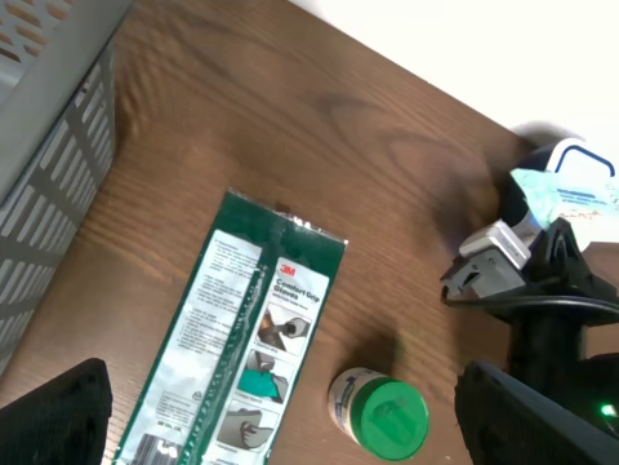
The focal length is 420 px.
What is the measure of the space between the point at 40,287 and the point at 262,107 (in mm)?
283

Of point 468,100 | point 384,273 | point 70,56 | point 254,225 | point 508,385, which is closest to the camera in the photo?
point 508,385

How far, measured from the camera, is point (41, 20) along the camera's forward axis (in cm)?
29.8

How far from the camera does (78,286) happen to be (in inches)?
14.77

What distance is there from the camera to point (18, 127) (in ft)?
0.437

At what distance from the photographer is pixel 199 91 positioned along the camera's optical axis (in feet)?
1.450

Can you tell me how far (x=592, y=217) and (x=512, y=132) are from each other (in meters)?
0.171

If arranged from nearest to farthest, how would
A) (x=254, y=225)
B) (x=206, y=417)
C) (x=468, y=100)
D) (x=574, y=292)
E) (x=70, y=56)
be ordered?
(x=70, y=56), (x=574, y=292), (x=206, y=417), (x=254, y=225), (x=468, y=100)

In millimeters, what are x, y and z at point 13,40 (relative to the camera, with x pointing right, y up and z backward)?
(-243, 157, -326)

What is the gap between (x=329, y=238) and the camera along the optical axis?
1.502 ft

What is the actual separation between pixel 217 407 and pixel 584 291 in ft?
1.075

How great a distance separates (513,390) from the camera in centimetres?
7.9

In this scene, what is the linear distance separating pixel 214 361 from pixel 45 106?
0.302 meters

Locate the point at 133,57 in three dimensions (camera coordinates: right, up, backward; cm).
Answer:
(-18.5, 18.3, -42.6)

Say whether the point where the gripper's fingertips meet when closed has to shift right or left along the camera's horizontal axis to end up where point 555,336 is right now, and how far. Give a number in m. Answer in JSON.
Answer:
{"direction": "right", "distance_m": 0.204}

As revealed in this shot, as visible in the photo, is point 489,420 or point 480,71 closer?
point 489,420

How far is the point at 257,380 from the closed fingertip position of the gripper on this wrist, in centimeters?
32.4

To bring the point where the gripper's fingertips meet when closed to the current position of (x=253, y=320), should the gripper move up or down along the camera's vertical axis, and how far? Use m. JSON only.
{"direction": "down", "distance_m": 0.052}

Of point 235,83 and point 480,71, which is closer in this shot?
point 235,83

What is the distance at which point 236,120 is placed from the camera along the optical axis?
0.450 metres

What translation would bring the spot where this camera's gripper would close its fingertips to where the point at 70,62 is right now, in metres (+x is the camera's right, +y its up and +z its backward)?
(-0.079, 0.095, -0.049)

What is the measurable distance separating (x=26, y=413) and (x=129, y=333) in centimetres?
34.8

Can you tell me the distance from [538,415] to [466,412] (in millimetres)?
26

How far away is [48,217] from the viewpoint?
0.796 feet

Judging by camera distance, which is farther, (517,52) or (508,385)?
(517,52)

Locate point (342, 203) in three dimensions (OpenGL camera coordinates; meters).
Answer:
(0.036, 0.032, -0.473)

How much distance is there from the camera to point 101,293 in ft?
1.248
